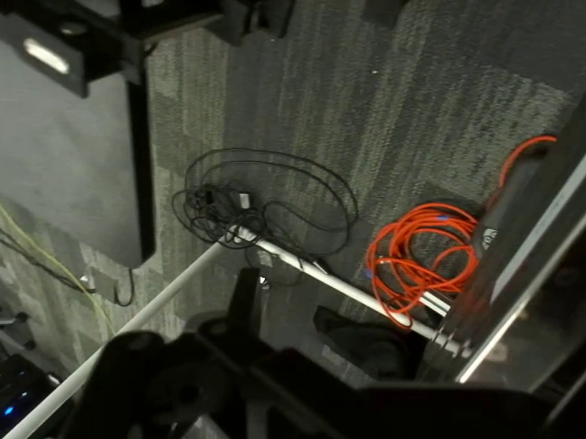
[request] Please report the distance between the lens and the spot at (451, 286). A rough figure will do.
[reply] ~113 centimetres
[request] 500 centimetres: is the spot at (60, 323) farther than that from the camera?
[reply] no
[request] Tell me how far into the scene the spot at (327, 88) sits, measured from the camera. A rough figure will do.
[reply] ~107 centimetres
